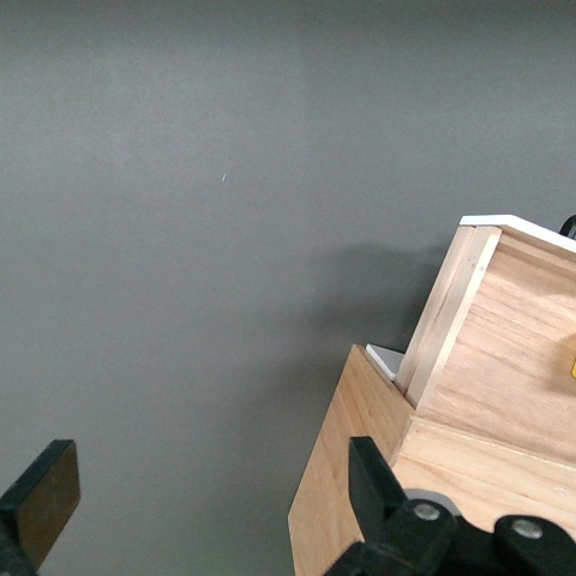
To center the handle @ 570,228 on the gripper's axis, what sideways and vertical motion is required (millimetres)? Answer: 301 mm to the right / 98 mm up
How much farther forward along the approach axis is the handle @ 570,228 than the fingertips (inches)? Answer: 10.2 in
